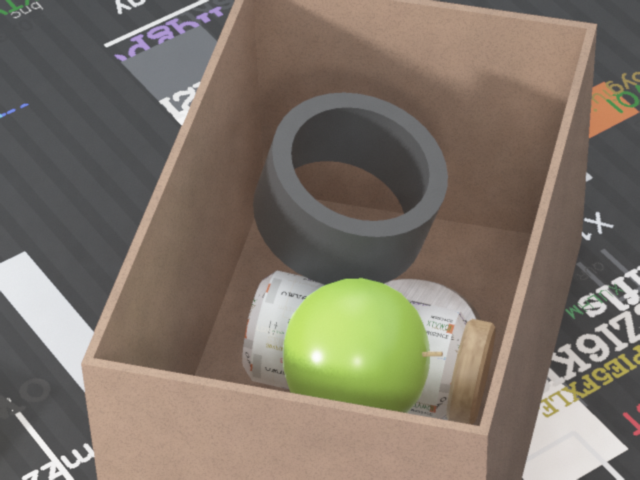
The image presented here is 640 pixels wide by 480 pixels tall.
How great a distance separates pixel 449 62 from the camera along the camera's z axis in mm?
1389

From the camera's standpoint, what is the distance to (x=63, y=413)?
1386 mm

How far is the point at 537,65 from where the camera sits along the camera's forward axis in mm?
1374

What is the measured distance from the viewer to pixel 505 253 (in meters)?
1.46

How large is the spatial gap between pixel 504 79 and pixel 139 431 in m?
0.32

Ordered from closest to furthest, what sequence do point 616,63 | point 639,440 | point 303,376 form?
point 303,376 < point 639,440 < point 616,63

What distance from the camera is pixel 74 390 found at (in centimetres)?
139.8

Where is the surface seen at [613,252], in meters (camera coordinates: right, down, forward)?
(0.175, 0.007, 1.462)

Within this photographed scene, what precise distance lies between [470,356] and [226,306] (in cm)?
20.1

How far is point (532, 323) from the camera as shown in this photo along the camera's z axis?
1266mm

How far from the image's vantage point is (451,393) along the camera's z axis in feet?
4.23

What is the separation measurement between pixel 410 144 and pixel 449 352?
0.12m

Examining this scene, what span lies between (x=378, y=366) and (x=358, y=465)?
0.180 ft

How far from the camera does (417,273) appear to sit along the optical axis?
1.45m

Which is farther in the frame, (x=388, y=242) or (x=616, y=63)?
(x=616, y=63)

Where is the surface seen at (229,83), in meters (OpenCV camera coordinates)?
(-0.050, -0.087, 1.369)

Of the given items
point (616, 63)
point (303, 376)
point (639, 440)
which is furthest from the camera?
point (616, 63)

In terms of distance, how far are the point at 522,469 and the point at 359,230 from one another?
16.9 cm

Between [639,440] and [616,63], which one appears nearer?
[639,440]

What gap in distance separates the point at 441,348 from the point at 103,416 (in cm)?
18.9

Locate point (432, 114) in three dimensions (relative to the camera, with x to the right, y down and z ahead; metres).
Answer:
(0.065, -0.073, 1.421)

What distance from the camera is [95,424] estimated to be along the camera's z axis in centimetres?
121.6
